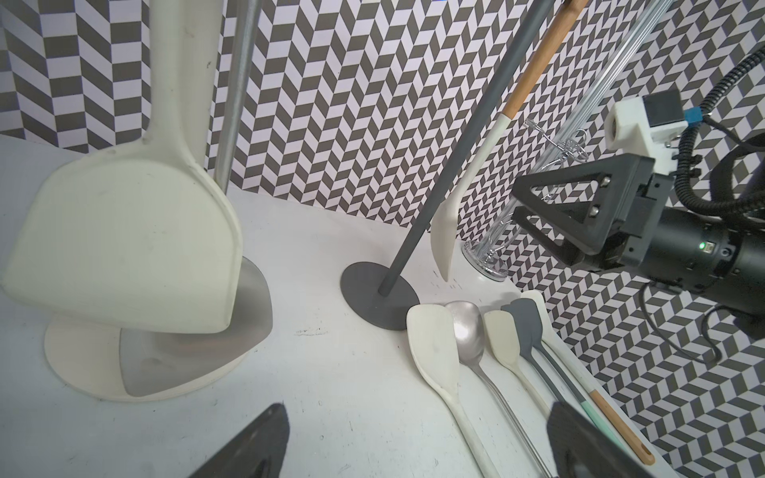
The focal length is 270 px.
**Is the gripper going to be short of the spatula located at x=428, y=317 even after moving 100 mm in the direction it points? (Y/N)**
Y

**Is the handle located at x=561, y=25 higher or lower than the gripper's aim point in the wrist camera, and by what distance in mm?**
up: 163 mm

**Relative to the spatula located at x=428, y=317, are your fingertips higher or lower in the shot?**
lower

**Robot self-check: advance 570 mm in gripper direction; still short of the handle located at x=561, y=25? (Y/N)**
N

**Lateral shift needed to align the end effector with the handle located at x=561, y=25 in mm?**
right: 160 mm

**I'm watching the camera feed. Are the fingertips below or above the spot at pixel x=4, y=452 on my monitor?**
above

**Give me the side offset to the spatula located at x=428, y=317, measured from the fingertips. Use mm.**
right: 34 mm

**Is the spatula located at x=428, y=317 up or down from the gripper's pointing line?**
down

